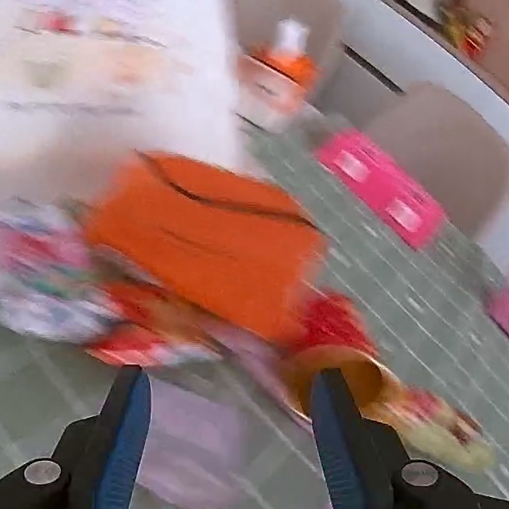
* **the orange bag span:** 14 centimeters
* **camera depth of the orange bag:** 31 centimeters
